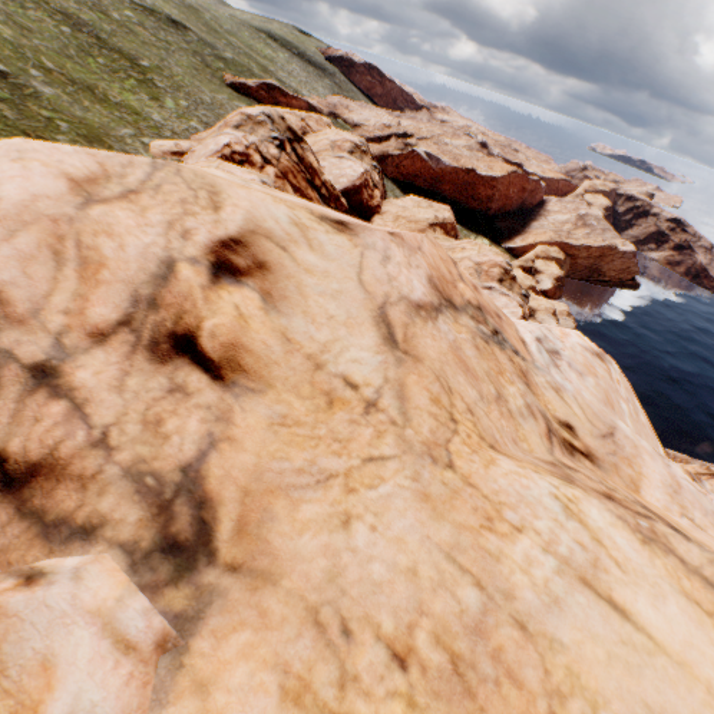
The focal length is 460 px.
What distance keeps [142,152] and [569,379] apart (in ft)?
132

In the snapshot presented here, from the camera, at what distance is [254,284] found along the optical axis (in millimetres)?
6135

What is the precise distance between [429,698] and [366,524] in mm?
1490

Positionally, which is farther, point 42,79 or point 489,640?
point 42,79

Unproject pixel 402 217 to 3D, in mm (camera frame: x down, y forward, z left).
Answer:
(-17359, 56126, -5774)

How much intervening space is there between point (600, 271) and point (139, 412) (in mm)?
84549

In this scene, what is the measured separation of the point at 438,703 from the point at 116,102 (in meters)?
51.9

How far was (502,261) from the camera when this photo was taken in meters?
49.0

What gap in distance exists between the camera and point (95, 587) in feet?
10.4

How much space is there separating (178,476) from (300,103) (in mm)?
77549

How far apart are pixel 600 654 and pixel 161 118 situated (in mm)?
53196

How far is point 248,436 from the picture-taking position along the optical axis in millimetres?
4661

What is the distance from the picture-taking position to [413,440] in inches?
227

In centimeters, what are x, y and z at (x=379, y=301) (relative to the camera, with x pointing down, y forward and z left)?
(-88, 720, -38)

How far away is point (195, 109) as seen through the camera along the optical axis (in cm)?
5170

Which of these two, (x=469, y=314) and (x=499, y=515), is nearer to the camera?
(x=499, y=515)

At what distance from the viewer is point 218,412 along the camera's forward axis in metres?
4.71

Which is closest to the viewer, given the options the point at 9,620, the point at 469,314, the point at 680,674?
the point at 9,620

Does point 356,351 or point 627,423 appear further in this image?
point 627,423

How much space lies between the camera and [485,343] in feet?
28.9

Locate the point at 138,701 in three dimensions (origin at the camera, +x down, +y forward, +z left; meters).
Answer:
(2.07, 2.92, 1.30)

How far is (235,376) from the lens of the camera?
517 cm

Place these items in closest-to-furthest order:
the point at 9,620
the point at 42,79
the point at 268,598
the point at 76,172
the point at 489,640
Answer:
the point at 9,620 < the point at 268,598 < the point at 489,640 < the point at 76,172 < the point at 42,79
